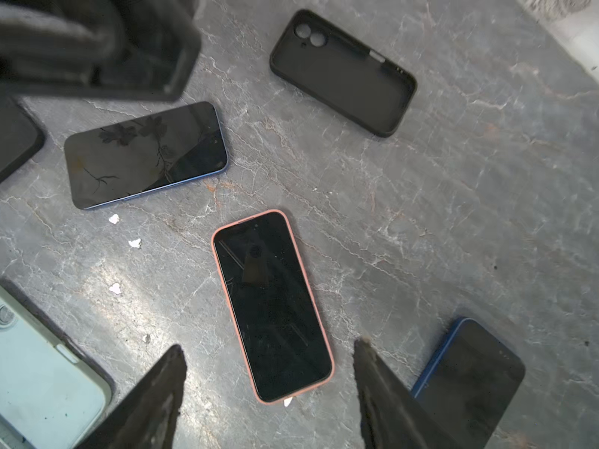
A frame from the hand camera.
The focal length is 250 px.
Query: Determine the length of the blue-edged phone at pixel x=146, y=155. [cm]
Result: roughly 14.8 cm
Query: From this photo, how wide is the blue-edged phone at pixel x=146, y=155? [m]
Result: roughly 0.071 m
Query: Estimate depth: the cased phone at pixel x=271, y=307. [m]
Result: roughly 0.230 m
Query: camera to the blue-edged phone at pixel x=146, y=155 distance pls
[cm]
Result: roughly 24.1 cm
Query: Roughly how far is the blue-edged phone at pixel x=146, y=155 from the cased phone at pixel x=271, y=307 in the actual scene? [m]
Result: roughly 0.177 m
